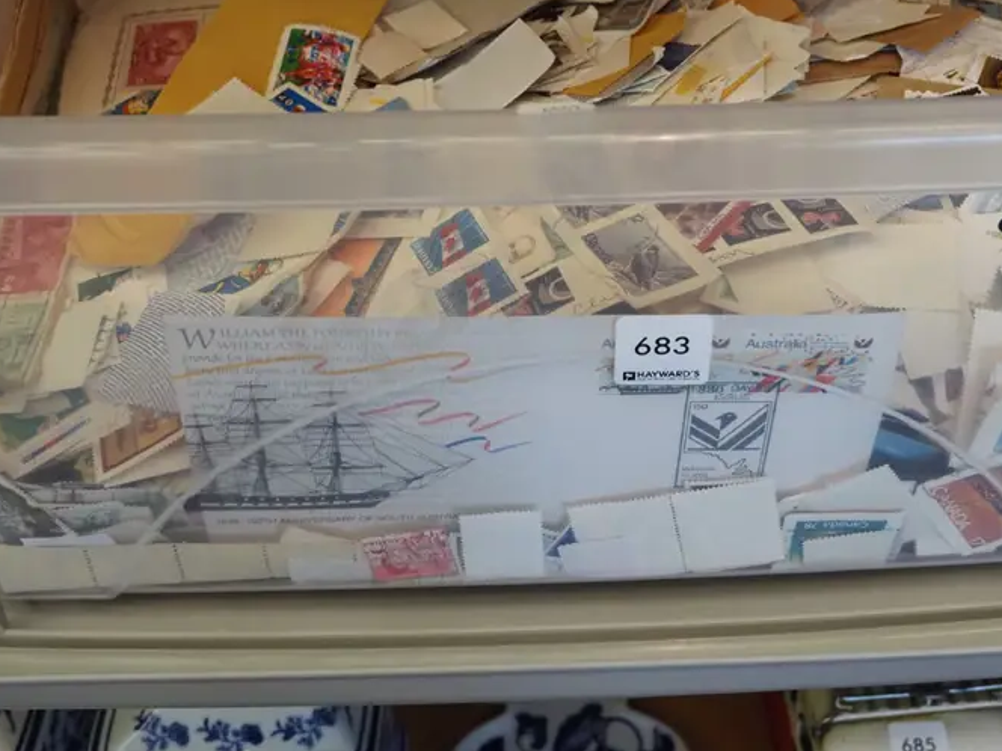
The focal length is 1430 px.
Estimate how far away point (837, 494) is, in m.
0.42
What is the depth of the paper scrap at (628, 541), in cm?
42.8
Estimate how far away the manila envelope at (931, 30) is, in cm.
49.1
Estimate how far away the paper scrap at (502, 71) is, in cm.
42.0
